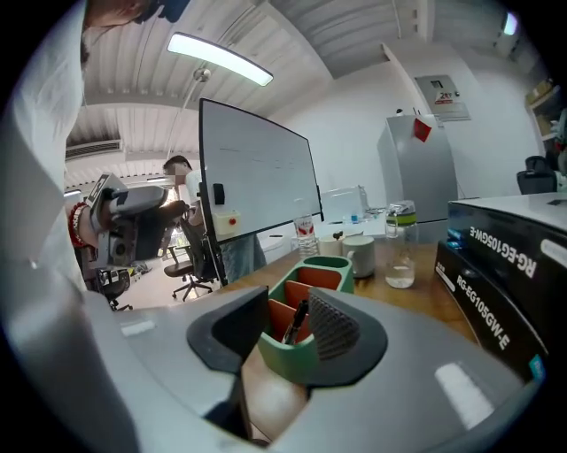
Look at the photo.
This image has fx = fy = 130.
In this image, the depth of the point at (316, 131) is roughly 176.6 cm.
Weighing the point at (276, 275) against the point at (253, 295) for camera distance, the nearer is the point at (253, 295).
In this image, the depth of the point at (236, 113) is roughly 77.3 cm.
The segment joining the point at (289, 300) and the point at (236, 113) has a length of 114.2 cm.
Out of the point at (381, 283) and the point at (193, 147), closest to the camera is the point at (381, 283).
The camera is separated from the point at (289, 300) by 20.0 cm.
